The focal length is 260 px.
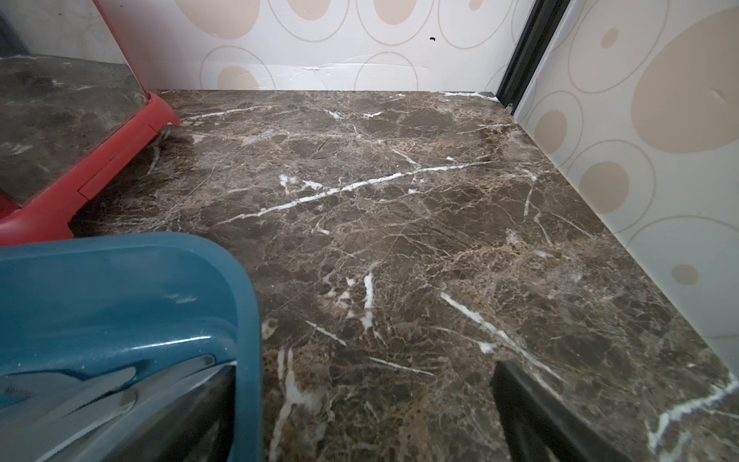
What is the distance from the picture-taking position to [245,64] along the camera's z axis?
37.0 cm

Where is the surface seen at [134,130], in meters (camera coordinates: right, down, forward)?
(-0.202, -0.080, 0.223)

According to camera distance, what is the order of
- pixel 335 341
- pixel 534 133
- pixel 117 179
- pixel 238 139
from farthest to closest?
pixel 534 133, pixel 238 139, pixel 117 179, pixel 335 341

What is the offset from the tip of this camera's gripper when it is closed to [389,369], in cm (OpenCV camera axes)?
(1.2, 2.8, 6.2)

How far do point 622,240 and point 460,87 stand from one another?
0.301 metres

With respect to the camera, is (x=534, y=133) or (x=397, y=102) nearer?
(x=397, y=102)

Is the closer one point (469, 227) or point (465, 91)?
point (469, 227)

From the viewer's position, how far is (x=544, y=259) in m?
0.215

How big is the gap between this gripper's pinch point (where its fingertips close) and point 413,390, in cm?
7.1

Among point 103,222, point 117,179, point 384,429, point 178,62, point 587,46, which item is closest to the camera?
point 384,429

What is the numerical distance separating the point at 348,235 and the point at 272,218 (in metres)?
0.067

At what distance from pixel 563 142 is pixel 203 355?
1.510ft

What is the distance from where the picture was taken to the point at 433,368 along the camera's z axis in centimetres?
16.0

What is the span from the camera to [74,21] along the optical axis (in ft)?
0.595

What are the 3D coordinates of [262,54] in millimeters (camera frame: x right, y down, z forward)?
(-149, -231, 364)

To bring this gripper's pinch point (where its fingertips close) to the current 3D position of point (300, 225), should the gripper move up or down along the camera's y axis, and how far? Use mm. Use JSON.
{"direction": "up", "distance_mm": 55}

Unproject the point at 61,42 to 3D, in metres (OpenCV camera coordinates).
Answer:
(-0.209, -0.119, 0.175)

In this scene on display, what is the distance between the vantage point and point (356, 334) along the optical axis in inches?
6.62

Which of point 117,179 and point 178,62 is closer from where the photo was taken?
point 117,179

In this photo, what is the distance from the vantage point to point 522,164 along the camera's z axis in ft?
0.960

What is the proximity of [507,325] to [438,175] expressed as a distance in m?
0.150

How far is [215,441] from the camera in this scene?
80 mm

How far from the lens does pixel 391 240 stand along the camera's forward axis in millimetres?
216

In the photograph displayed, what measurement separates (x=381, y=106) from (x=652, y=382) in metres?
0.350

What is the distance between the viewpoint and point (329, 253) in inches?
8.07

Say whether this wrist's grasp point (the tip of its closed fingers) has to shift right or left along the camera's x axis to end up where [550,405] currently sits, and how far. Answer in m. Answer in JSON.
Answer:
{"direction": "right", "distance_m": 0.049}

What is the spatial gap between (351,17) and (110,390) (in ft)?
1.381
